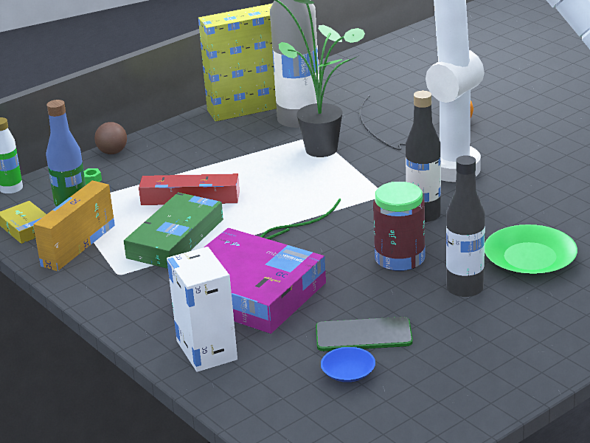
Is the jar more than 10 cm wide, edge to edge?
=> No
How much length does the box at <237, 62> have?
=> 21 cm.
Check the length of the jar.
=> Approximately 15 cm.
